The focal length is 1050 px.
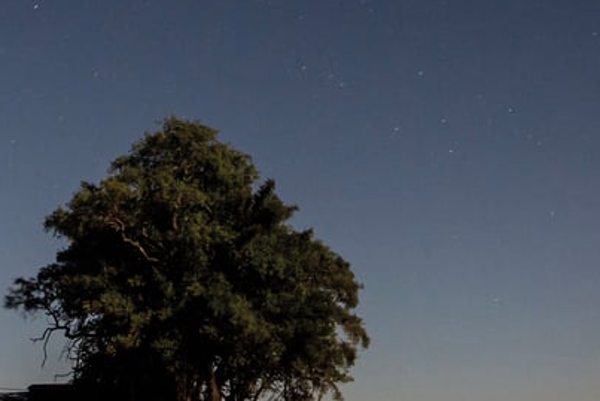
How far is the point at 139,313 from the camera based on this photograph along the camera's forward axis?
44.1 meters

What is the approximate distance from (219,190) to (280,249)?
3964mm

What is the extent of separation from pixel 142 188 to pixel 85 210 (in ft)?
9.73

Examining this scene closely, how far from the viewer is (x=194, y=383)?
1937 inches

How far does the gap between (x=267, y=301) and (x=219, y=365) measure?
16.4ft

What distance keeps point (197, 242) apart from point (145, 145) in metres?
5.99

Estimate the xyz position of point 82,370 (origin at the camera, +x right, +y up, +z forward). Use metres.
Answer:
(-10.18, -7.95, 48.56)

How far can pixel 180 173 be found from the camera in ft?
157

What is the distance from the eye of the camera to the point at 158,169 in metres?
47.5

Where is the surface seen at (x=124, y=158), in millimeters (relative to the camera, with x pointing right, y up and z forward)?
(-8041, 1903, 47724)

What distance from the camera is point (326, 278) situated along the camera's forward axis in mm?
50759

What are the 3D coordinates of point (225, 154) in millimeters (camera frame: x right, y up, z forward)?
(-3478, 2144, 48846)

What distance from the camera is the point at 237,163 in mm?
49522

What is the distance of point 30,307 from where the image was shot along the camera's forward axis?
49.5m

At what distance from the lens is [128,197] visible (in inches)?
1781

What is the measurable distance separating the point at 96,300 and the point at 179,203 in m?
5.51

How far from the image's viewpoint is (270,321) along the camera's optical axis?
46893 millimetres

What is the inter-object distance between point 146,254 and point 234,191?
5.11 m
